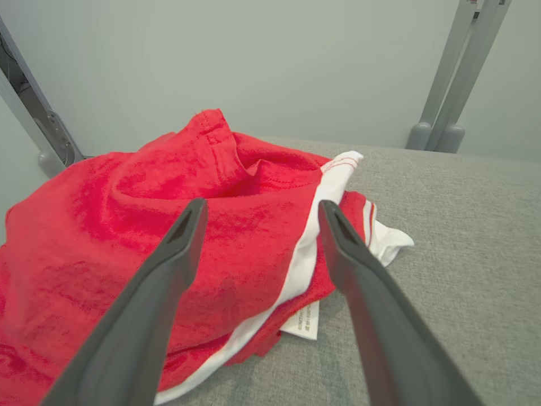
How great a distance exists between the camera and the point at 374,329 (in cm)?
6.7

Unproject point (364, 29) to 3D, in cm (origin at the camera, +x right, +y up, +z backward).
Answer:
(17.4, 32.2, -50.1)

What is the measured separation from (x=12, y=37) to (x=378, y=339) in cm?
100.8

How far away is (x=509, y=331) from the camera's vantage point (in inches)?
6.82

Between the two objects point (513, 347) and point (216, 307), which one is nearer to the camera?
point (216, 307)

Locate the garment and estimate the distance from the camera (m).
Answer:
(119, 214), 0.148 m

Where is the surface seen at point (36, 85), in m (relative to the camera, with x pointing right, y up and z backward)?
(-0.668, 0.337, -0.718)

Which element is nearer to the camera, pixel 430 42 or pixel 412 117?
pixel 430 42

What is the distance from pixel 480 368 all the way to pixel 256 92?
23.87 inches

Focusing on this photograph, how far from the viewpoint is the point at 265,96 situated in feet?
2.08

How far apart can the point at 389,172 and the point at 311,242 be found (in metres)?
0.18

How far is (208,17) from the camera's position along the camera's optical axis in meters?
0.53

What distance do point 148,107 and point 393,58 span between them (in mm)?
596

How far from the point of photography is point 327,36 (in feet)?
1.71

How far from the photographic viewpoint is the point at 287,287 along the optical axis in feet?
0.46

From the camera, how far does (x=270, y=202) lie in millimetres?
148

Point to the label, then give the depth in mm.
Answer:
(302, 325), 166 mm

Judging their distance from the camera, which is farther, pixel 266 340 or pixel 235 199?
pixel 266 340

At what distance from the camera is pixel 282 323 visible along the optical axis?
159 millimetres
